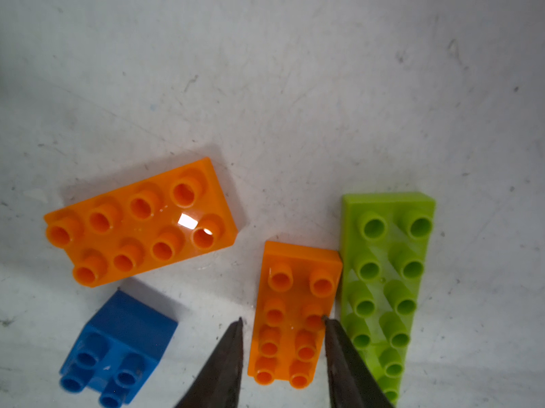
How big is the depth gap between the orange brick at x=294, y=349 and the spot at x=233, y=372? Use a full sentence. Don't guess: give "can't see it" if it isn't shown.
The depth gap between the spot at x=233, y=372 and the farther orange brick at x=294, y=349 is 3 centimetres.

